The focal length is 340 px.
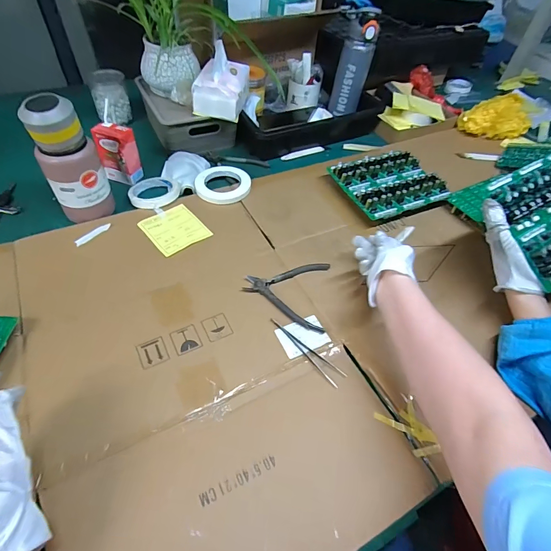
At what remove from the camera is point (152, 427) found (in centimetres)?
41.1

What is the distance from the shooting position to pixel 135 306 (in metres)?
0.52

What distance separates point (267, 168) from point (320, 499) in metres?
0.65

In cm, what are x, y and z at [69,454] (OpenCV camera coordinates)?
(-23.0, 20.0, 38.1)

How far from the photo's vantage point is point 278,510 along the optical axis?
1.205ft

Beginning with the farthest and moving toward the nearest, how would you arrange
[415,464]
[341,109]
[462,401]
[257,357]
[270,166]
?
[341,109]
[270,166]
[257,357]
[415,464]
[462,401]

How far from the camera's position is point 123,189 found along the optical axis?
2.219 feet

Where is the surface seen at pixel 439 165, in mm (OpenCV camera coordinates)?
(414, -276, 860)

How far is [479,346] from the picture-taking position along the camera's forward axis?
508mm

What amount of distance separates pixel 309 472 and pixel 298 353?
0.490 feet

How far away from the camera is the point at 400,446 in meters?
0.42

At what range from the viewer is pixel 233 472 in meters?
0.39

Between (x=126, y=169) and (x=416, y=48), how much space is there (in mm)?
903

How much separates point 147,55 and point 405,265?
71.0 centimetres

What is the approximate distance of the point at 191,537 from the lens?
34.6 centimetres

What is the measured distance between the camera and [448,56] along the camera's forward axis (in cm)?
106.9

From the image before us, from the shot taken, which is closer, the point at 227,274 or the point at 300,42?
the point at 227,274

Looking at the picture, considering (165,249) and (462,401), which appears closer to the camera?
(462,401)

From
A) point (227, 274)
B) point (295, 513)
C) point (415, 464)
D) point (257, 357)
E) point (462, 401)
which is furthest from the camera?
point (227, 274)

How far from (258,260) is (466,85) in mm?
1059

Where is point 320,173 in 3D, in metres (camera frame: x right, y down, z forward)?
(0.099, -0.226, 0.755)

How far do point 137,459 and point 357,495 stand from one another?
0.25 m

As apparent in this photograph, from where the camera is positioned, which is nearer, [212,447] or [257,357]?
[212,447]
